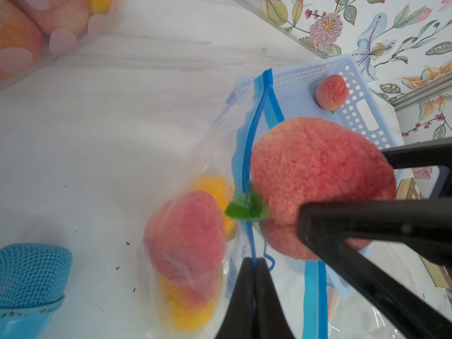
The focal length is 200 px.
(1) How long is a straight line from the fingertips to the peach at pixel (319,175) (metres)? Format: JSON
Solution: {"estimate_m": 0.053}
